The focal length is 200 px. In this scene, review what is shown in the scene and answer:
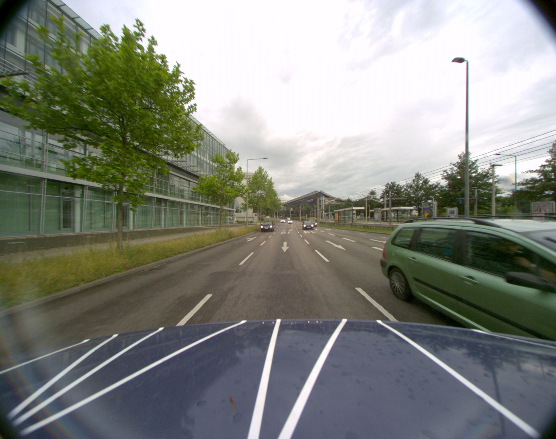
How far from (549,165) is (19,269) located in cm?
4928

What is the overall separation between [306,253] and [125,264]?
741 cm

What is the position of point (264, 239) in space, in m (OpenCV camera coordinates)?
(-1.40, 1.66, 18.73)

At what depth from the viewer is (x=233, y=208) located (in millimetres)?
53187

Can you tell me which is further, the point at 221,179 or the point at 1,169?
the point at 221,179

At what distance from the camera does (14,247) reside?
1017 centimetres

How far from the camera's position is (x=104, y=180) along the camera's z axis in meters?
6.80

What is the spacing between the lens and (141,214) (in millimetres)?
23620

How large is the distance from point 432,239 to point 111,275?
26.6 ft

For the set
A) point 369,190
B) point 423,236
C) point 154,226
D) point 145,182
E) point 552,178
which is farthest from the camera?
point 369,190

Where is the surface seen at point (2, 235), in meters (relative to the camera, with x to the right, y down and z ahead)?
(-17.14, 0.87, 12.09)

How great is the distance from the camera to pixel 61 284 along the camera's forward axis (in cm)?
484

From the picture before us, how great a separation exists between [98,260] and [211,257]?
13.9 feet

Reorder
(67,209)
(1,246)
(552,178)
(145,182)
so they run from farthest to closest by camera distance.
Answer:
(552,178) > (67,209) > (1,246) > (145,182)

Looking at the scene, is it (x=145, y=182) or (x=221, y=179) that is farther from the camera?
(x=221, y=179)

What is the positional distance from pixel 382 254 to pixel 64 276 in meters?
7.73

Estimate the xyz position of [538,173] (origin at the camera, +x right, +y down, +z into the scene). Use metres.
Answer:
(36.79, -6.81, 27.69)

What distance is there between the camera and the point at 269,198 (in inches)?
1426

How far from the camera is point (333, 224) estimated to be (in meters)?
44.8

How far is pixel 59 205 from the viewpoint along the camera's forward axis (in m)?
15.2

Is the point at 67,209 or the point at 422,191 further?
the point at 422,191

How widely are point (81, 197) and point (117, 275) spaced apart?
15.1 metres

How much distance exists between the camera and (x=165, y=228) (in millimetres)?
26124
